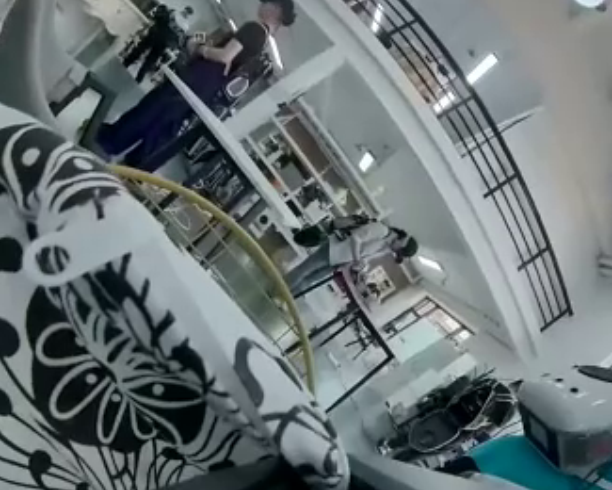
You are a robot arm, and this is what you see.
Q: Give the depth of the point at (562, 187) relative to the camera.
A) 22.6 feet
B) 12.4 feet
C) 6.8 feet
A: B
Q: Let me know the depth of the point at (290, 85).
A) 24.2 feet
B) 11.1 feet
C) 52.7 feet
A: B
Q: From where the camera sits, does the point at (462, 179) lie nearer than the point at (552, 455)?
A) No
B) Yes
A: A
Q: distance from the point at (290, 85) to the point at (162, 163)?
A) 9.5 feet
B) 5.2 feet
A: A
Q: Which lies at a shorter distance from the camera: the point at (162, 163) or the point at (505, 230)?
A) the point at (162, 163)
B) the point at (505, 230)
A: A
